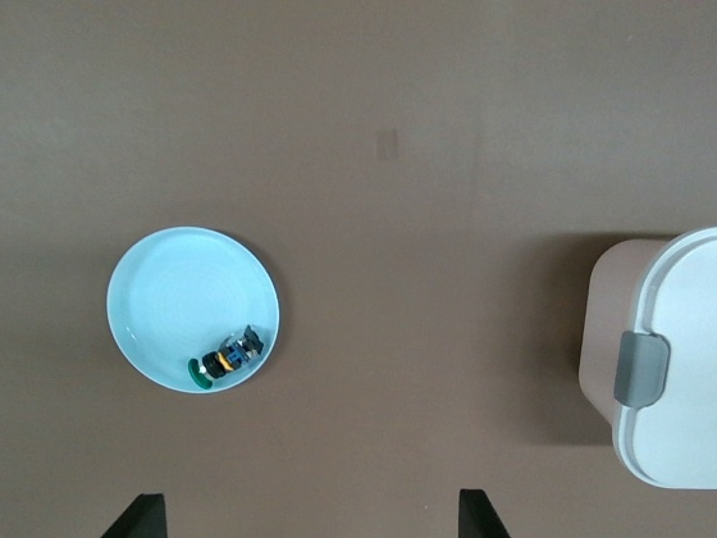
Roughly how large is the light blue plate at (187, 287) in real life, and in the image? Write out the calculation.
True size ≈ 18.5 cm
Opposite edges: (108, 309), (278, 309)
Apparent size = 278 - 108 = 170 px
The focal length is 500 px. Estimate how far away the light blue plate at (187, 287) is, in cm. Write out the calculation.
Depth = focal length × true size / apparent size = 500 × 18.5 / 170 = 54.4 cm
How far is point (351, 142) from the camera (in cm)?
51.2
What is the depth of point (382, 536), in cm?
63.1
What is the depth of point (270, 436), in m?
0.593
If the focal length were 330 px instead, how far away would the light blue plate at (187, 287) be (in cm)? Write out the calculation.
Depth = focal length × true size / apparent size = 330 × 18.5 / 170 = 35.9 cm
